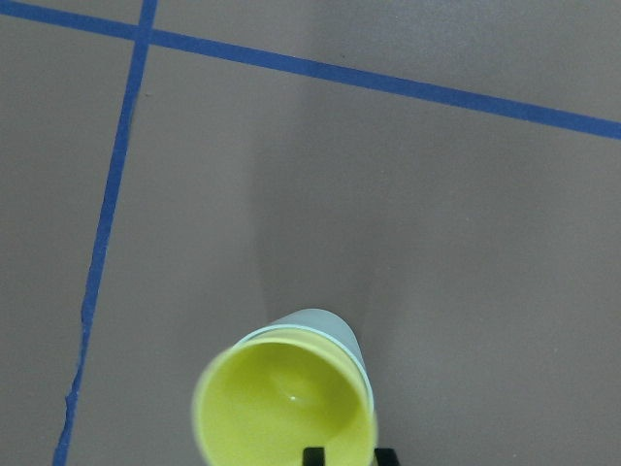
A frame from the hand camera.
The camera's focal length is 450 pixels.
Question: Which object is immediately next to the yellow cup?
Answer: A pale blue, cup-like object is immediately next to the yellow cup.

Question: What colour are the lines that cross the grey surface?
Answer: The lines that cross the grey surface are blue.

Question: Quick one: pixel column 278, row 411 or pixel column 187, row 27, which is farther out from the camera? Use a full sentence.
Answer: Comparing pixel column 278, row 411 and pixel column 187, row 27, the more distant object is pixel column 187, row 27.

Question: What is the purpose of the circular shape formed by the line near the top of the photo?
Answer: The line near the top of the photo does not form a circle, as it is straight.

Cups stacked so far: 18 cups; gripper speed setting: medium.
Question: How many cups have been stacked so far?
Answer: A total of 18 cups have been stacked so far.

